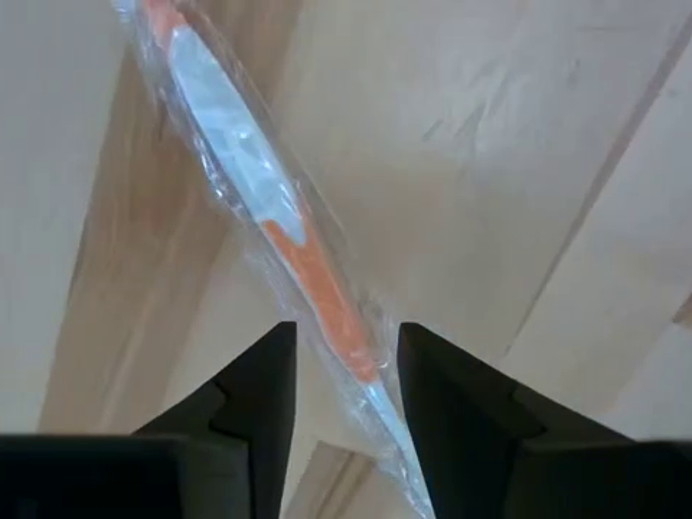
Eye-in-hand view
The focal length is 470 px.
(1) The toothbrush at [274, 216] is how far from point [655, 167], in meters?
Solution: 0.106
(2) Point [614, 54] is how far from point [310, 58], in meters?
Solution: 0.078
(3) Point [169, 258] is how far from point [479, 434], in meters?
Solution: 0.097
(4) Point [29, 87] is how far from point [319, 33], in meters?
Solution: 0.075
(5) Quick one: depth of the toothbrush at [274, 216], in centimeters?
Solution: 12.9
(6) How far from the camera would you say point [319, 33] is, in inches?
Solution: 4.6
